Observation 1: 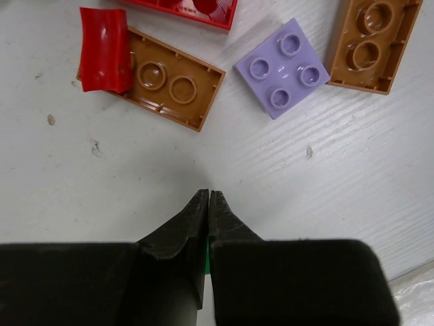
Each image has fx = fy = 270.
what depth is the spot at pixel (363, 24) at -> 4.7 inches
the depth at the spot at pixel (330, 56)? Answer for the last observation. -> 4.9 inches
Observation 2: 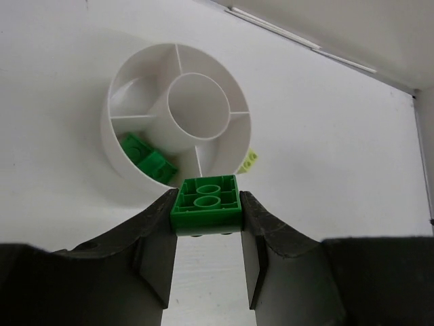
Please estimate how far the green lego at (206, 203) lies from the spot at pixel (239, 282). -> 10.5 inches
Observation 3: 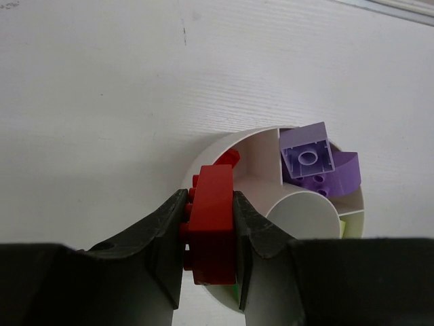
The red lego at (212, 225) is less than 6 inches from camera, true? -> yes
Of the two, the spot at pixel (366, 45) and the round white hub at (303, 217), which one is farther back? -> the spot at pixel (366, 45)
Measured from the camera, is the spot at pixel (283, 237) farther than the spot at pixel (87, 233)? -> no
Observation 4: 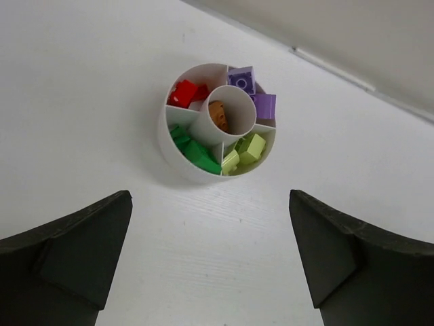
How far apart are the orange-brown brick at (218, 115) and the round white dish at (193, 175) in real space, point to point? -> 3.2 inches
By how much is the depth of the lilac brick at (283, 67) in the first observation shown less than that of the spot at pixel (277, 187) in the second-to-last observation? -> 2.9 inches
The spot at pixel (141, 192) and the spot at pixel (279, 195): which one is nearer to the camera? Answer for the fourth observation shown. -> the spot at pixel (141, 192)
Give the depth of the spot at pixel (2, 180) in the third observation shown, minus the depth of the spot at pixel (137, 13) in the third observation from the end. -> -4.6 inches
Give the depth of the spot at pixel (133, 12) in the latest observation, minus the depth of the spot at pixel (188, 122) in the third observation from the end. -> 3.7 inches
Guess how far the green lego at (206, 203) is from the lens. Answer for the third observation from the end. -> 5.3 inches
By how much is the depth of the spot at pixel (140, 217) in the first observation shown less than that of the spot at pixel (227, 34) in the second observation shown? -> 10.1 inches
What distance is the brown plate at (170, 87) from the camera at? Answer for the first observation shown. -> 4.9 inches
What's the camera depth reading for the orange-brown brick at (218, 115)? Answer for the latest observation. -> 13.2 inches
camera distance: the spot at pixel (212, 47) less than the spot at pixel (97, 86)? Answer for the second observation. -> no
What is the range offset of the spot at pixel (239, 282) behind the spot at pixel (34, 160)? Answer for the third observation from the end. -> 3.8 inches
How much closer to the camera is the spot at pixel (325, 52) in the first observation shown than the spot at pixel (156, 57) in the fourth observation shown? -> 11.1 inches
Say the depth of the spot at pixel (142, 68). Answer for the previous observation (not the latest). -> 9.9 inches
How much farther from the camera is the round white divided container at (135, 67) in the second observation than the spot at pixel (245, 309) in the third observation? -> 8.0 inches
